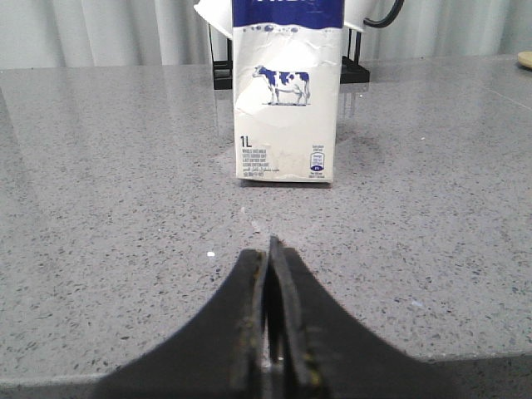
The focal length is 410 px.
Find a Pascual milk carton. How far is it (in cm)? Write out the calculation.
Position in the image: (287, 41)
Edges: (233, 91), (337, 91)
Size in pixels = 337 - 233 = 104 px
Real size ≈ 7.1 cm
Depth = focal length × real size / size in pixels = 410 × 7.1 / 104 = 28.0 cm
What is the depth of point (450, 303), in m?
0.200
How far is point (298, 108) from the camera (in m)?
0.281
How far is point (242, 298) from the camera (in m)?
0.087
